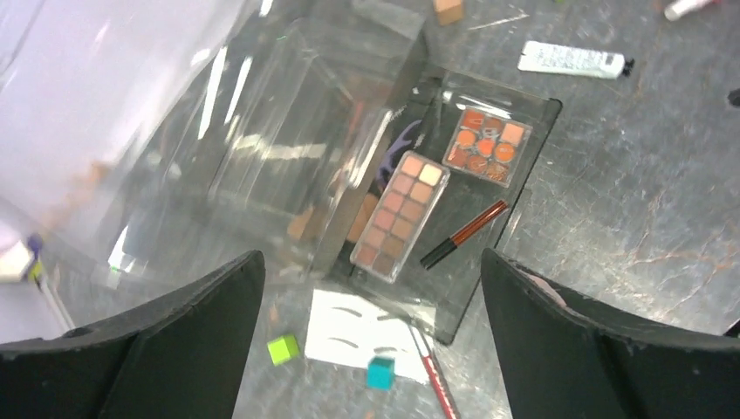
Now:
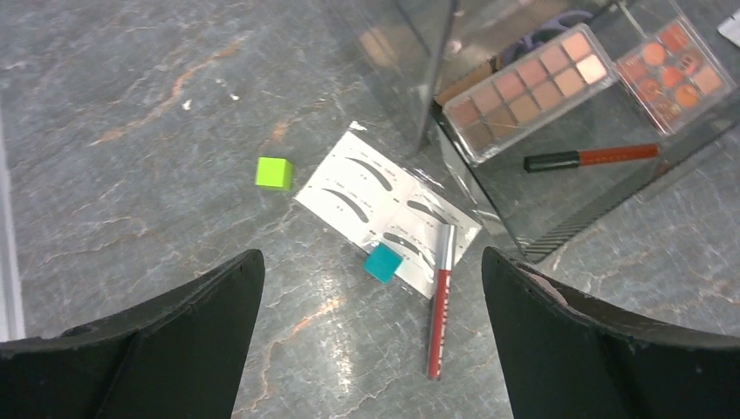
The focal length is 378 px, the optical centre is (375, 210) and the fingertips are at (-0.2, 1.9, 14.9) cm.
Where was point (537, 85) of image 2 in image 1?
[402, 207]
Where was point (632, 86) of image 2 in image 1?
[463, 170]
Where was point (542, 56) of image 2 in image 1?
[393, 186]
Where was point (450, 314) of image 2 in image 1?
[449, 384]
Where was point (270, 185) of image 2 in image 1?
[282, 359]
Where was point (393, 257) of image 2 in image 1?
[386, 363]
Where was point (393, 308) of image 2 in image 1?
[408, 400]
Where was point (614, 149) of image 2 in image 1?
[475, 220]
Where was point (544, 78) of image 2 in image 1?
[403, 200]
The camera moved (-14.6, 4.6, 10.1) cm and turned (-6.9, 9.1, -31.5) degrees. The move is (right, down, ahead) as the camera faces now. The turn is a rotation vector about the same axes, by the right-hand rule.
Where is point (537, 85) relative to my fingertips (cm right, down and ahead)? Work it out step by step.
In image 1: (402, 207)
Lens distortion: small
With the camera's turn undone = (402, 207) rotated by (6.9, -9.1, 31.5) degrees = (355, 162)
Disparity in x = 355 - 537 = -182 px
Pixels from centre = 355 - 375 = -20 px
Depth = (focal length * move right - pixels from centre * move ahead) / disparity = (378 * (-14.6) - (-20) * 10.1) / (-182) = (-5518.8 - (-202)) / (-182) = -5316.8 / (-182) = 29.2 cm
Right of the camera = (x - centre x) * depth / focal length = (537 - 375) * 29.2 / 378 = 12.5 cm
Down from the camera = (y - centre y) * depth / focal length = (85 - 210) * 29.2 / 378 = -9.7 cm
Offset = (right, down, depth) - fingertips = (12.5, -9.7, 29.2) - (-0.2, 1.9, 14.9) = (12.7, -11.6, 14.3) cm
Would closing now pinch that exact spot? no
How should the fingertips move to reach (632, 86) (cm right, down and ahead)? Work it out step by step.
In image 1: (463, 170)
Lens distortion: small
With the camera's turn undone = (463, 170) rotated by (6.9, -9.1, 31.5) degrees = (425, 163)
Disparity in x = 425 - 632 = -207 px
Pixels from centre = 425 - 375 = 50 px
Depth = (focal length * move right - pixels from centre * move ahead) / disparity = (378 * (-14.6) - 50 * 10.1) / (-207) = (-5518.8 - 505) / (-207) = -6023.8 / (-207) = 29.1 cm
Right of the camera: about 20.0 cm
Down from the camera: about -9.6 cm
Offset = (right, down, depth) - fingertips = (20.0, -9.6, 29.1) - (-0.2, 1.9, 14.9) = (20.2, -11.5, 14.2) cm
Would closing now pinch that exact spot? no
